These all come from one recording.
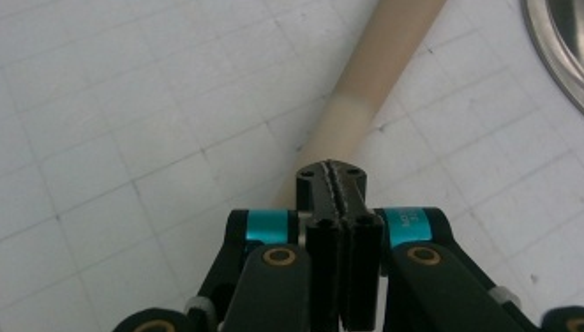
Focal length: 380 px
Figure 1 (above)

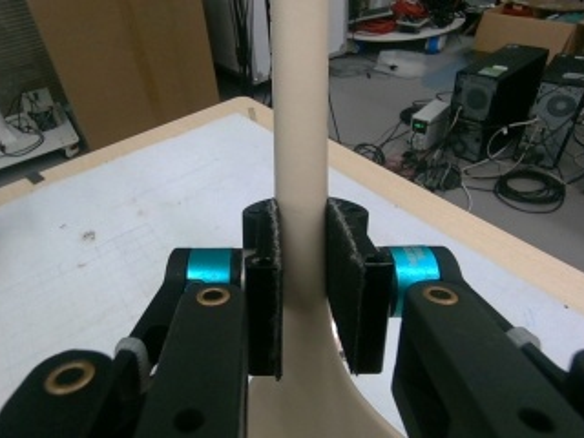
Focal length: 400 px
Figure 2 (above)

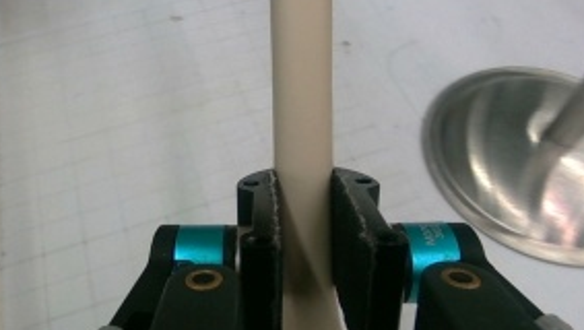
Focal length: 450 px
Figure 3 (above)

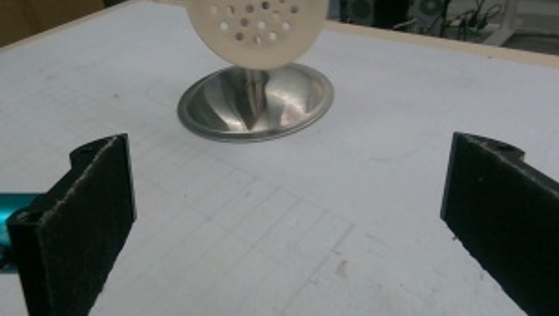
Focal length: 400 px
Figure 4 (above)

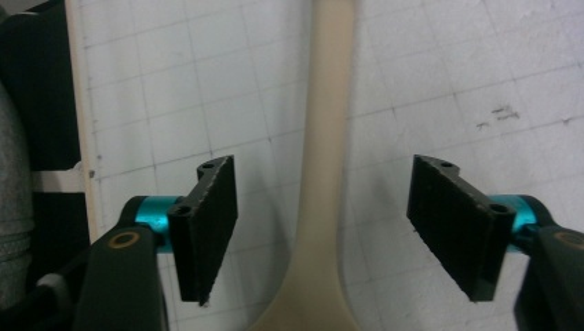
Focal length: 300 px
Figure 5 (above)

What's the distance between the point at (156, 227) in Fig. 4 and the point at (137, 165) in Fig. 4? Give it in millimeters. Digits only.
74
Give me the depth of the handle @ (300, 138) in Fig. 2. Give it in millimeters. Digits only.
99
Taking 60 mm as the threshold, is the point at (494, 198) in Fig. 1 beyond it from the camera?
yes
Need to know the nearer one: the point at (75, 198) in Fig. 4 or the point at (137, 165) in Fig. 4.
point at (75, 198) in Fig. 4
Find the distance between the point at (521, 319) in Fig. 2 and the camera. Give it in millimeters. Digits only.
372
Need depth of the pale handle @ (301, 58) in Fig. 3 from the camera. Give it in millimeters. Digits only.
97
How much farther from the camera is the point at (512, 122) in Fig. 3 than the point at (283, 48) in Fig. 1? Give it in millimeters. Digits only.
148
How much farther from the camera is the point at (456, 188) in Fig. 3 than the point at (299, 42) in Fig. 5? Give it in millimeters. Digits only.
146
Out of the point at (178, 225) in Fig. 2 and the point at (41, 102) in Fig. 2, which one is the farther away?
point at (41, 102) in Fig. 2
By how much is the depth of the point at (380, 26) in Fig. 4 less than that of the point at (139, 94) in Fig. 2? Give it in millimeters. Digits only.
274
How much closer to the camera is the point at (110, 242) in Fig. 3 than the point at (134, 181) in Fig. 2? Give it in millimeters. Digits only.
354
